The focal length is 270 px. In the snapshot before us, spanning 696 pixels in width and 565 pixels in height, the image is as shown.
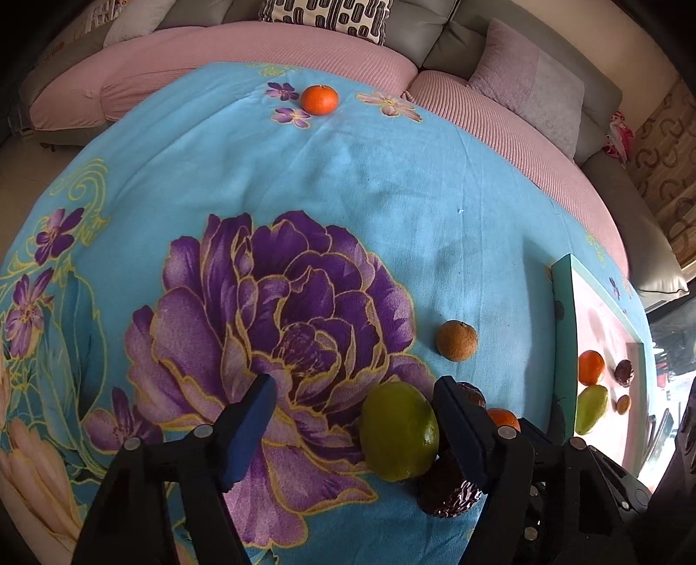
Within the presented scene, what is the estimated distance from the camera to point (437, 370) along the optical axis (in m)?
0.156

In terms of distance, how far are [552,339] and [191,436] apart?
0.908 ft

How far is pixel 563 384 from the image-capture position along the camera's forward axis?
0.554ft

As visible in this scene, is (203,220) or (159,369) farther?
(203,220)

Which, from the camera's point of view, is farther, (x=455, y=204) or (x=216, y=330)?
(x=455, y=204)

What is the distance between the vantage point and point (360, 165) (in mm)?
207

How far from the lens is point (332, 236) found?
16.8cm

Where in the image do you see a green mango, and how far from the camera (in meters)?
[399, 431], 0.109 meters

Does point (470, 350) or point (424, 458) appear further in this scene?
point (470, 350)

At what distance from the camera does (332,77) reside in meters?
0.268

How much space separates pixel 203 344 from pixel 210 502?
0.298 feet

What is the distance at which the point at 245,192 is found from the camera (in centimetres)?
16.1

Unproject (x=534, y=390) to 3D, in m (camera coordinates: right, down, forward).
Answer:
(0.148, 0.068, 0.173)

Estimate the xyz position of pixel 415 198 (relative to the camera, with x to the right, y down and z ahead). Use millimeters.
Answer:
(54, -92, 210)

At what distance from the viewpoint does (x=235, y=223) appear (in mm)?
149

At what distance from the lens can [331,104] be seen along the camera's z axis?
0.713 feet

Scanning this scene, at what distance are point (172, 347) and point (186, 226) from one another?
7.5 centimetres
